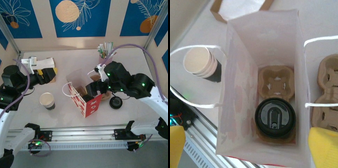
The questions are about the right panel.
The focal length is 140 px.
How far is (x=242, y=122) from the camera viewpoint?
0.279 metres

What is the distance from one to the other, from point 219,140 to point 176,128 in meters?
0.113

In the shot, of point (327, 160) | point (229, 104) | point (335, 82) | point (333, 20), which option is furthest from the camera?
point (333, 20)

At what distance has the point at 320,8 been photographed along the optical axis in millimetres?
485

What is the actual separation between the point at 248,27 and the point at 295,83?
0.591 feet

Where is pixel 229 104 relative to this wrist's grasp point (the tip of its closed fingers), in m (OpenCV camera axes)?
(-0.035, 0.001, 0.131)

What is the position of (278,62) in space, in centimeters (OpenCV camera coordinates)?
(7.0, -6.1, 39.6)

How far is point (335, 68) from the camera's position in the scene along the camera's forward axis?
392 millimetres

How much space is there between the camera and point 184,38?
24.44 inches

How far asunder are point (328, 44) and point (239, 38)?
1.029ft

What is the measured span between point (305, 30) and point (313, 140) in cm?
46.3

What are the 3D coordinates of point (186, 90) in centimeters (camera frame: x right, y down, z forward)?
(-27.2, 2.6, 53.3)

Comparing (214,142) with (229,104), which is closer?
(229,104)

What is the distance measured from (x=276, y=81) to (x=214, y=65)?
0.198m

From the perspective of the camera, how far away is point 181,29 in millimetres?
668

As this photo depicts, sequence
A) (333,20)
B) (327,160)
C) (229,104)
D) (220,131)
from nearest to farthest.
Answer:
(327,160), (220,131), (229,104), (333,20)

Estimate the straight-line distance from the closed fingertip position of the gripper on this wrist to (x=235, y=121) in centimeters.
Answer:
16.0

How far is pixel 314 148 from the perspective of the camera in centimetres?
9.0

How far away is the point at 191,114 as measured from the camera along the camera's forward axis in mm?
485

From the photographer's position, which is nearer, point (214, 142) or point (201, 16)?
point (214, 142)

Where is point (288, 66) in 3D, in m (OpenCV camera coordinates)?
(0.101, -0.052, 0.408)

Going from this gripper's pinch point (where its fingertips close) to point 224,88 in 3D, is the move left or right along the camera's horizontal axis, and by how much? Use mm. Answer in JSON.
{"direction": "left", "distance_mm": 40}

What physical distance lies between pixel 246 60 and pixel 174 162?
0.865 feet

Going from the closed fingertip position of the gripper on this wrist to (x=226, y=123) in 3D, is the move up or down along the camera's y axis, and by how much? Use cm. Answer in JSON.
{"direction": "down", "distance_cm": 2.6}

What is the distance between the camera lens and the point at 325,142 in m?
0.078

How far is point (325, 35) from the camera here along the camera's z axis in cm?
45.3
